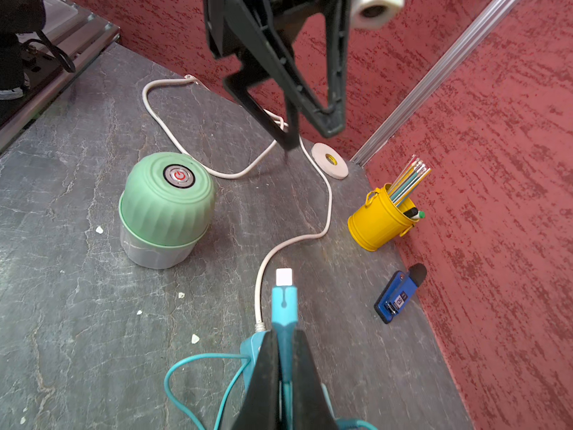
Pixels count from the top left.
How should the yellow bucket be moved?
Keep it upright so nothing inside spills out.
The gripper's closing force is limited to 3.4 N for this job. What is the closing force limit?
The closing force limit is 3.4 N.
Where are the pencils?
In the yellow bucket
Estimate how far from the lens the meat grinder located at 167,200 is. In centimetres, please.
21.6 cm
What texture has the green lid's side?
Ribbed
